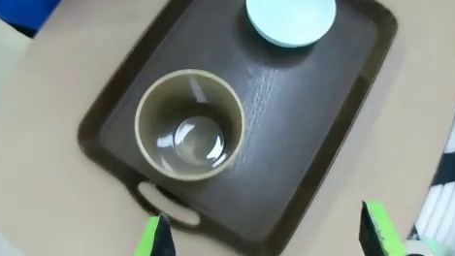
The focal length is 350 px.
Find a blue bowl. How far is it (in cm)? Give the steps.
Position in the image: (290, 0)
Edge pixels: (246, 5), (335, 5)
Apparent span = 335 - 246 = 89 px
Real span ≈ 11.3 cm
Depth = focal length × real span / apparent span = 350 × 11.3 / 89 = 44.4 cm
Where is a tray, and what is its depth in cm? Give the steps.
Position in the image: (301, 95)
Edge pixels: (145, 32), (341, 143)
Apparent span = √((341 - 145)² + (143 - 32)²) = 225 px
Real span ≈ 28.4 cm
Depth = focal length × real span / apparent span = 350 × 28.4 / 225 = 44.2 cm
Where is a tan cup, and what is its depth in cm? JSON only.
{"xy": [190, 121], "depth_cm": 42.6}
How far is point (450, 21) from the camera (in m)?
0.520
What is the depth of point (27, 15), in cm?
48.4
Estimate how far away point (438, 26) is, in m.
0.514
